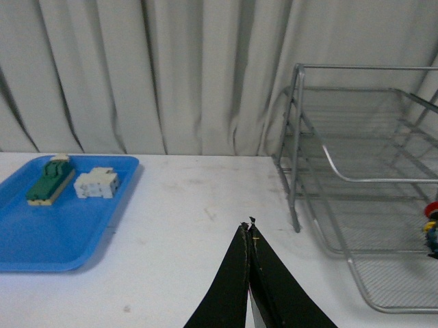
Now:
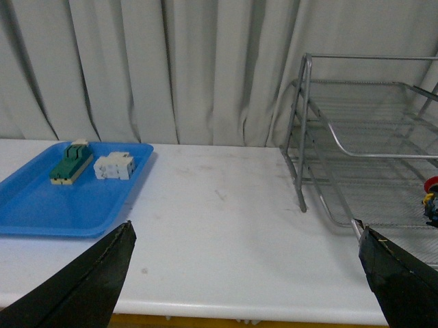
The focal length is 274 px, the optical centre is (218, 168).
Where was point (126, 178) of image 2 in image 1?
[110, 197]
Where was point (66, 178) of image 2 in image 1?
[44, 199]
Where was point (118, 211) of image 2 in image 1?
[99, 238]
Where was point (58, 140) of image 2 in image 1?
[38, 152]
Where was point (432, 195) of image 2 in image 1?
[433, 223]
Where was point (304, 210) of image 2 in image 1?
[297, 230]
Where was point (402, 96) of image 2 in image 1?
[398, 104]
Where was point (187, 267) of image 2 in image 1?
[173, 302]
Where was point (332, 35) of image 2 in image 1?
[326, 42]
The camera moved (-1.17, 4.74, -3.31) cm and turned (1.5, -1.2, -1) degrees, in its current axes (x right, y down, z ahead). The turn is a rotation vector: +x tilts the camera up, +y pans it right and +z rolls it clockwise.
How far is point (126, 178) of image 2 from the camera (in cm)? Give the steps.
Same point in image 1: (110, 197)
Lens distortion: small
With the camera's turn undone = (110, 197) rotated by (-1.5, 1.2, 1) degrees = (116, 202)
Shift in y = 202 - 178 = 24 px
Pixels from centre = 202 - 168 = 34 px
Depth = (focal length * move down - pixels from centre * move ahead) / shift = (274 * 4.74 - 34 * (-3.31)) / 24 = (1298.76 - (-112.54)) / 24 = 1411.3 / 24 = 58.8 cm
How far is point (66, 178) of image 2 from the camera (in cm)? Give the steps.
Same point in image 1: (44, 199)
Lens distortion: small
With the camera's turn undone = (44, 199) rotated by (-1.5, 1.2, 1) degrees = (51, 203)
Shift in y = 203 - 178 = 25 px
Pixels from centre = 203 - 168 = 35 px
Depth = (focal length * move down - pixels from centre * move ahead) / shift = (274 * 4.74 - 35 * (-3.31)) / 25 = (1298.76 - (-115.85)) / 25 = 1414.61 / 25 = 56.6 cm
